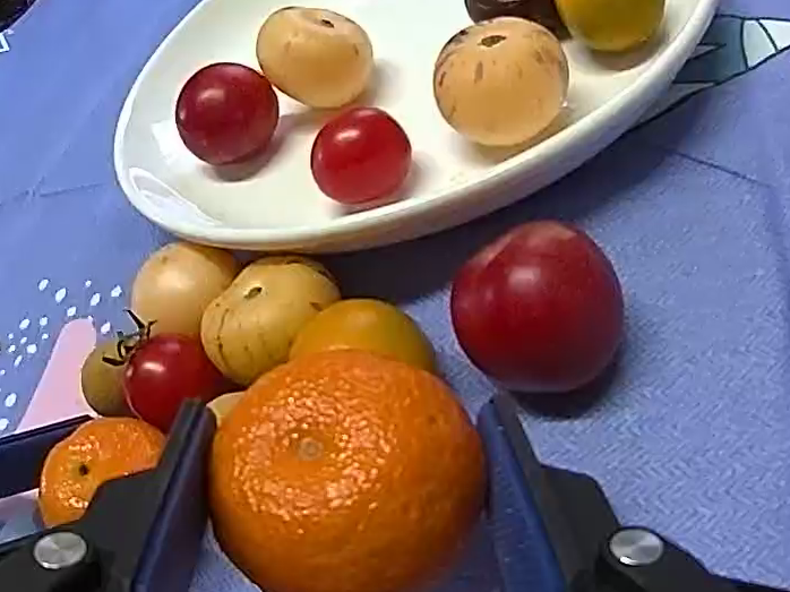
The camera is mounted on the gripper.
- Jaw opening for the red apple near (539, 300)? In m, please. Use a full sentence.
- The red apple near (539, 300) is roughly 0.039 meters across.
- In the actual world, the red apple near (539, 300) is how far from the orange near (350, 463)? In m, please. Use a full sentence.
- The estimated distance from the orange near (350, 463) to the red apple near (539, 300) is 0.065 meters.
